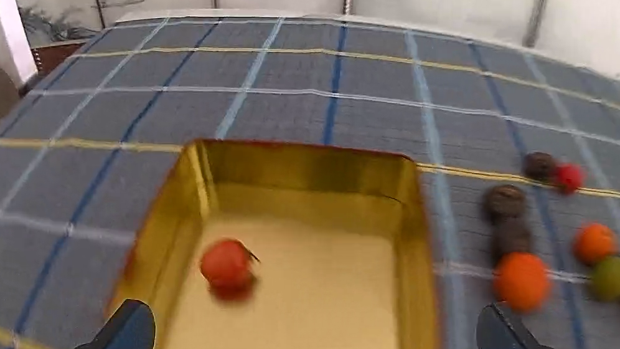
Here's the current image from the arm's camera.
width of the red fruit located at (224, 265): 3.4 centimeters.
